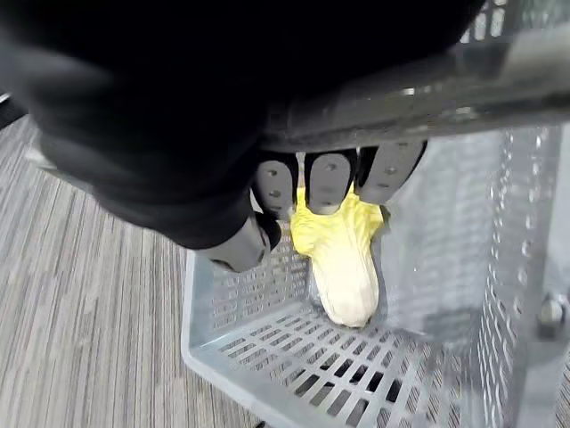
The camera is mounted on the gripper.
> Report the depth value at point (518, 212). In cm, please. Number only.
16.2
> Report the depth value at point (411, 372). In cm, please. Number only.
23.8
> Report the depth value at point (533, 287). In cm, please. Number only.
11.8
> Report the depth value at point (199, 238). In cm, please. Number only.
8.0
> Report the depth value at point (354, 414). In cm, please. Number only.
20.4
